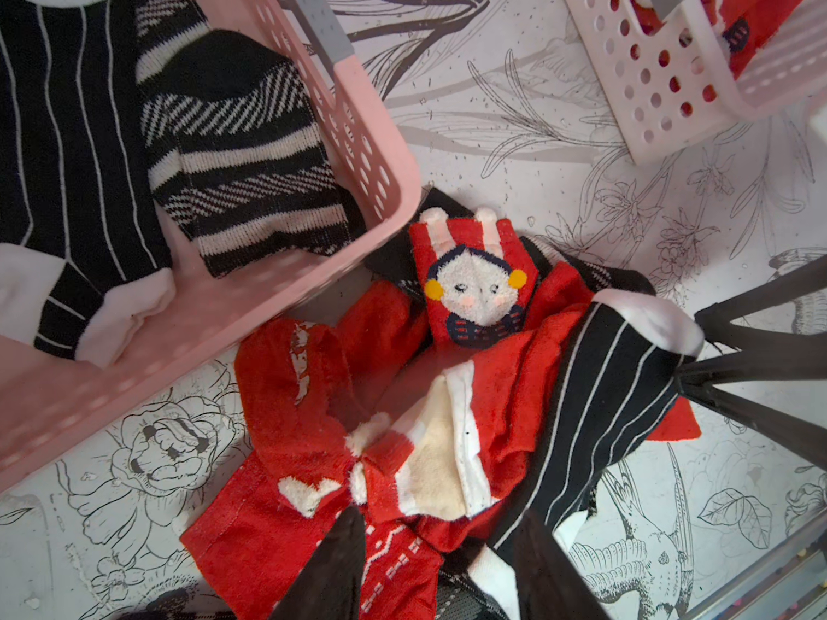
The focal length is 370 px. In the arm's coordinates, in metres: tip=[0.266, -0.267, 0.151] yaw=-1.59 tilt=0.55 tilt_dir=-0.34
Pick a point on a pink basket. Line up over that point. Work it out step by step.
Pink basket: pixel (20, 402)
Going straight down, the gripper lands at: (411, 449)
Error right in the picture: about -0.201 m
Error up in the picture: about 0.016 m
Picture right, in the arm's axes = (cos(yaw), sin(yaw)) = (cos(-1.59), sin(-1.59)) = (-0.019, -1.000)
Picture up, in the arm's axes = (-sin(yaw), cos(yaw)) = (1.000, -0.019)
Move = error right * picture right + error up * picture up = -0.201 * (-0.019, -1.000) + 0.016 * (1.000, -0.019) = (0.020, 0.201) m
Target = tip + move = (0.266, -0.267) + (0.020, 0.201) = (0.286, -0.066) m
Distance to move = sqrt(0.020^2 + 0.201^2) = 0.202 m
Lined up before the move (within 0.02 m)? 0.202 >= 0.02, so no
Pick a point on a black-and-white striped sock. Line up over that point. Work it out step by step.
Black-and-white striped sock: pixel (64, 274)
Going straight down, the gripper lands at: (411, 449)
Error right in the picture: about -0.174 m
Error up in the picture: about 0.079 m
Picture right, in the arm's axes = (cos(yaw), sin(yaw)) = (cos(-1.59), sin(-1.59)) = (-0.019, -1.000)
Picture up, in the arm's axes = (-sin(yaw), cos(yaw)) = (1.000, -0.019)
Move = error right * picture right + error up * picture up = -0.174 * (-0.019, -1.000) + 0.079 * (1.000, -0.019) = (0.082, 0.172) m
Target = tip + move = (0.266, -0.267) + (0.082, 0.172) = (0.348, -0.095) m
Distance to move = sqrt(0.082^2 + 0.172^2) = 0.191 m
Lined up before the move (within 0.02 m)? 0.191 >= 0.02, so no
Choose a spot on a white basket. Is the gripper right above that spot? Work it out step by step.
White basket: pixel (676, 97)
Going straight down, the gripper lands at: (411, 449)
Error right in the picture: about 0.151 m
Error up in the picture: about 0.174 m
Picture right, in the arm's axes = (cos(yaw), sin(yaw)) = (cos(-1.59), sin(-1.59)) = (-0.019, -1.000)
Picture up, in the arm's axes = (-sin(yaw), cos(yaw)) = (1.000, -0.019)
Move = error right * picture right + error up * picture up = 0.151 * (-0.019, -1.000) + 0.174 * (1.000, -0.019) = (0.171, -0.154) m
Target = tip + move = (0.266, -0.267) + (0.171, -0.154) = (0.437, -0.421) m
Distance to move = sqrt(0.171^2 + (-0.154)^2) = 0.230 m
Lined up (within 0.02 m)? 0.230 >= 0.02, so no
